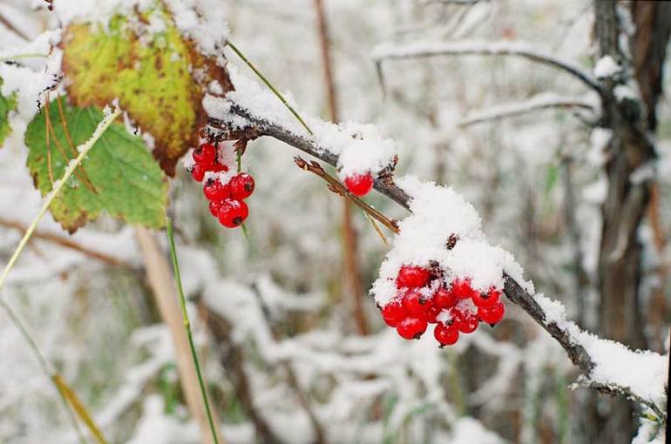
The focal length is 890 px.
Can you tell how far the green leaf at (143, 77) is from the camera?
21.7 cm
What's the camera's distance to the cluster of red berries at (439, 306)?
25.8 cm
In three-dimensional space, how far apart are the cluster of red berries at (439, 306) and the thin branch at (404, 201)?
3.4 cm
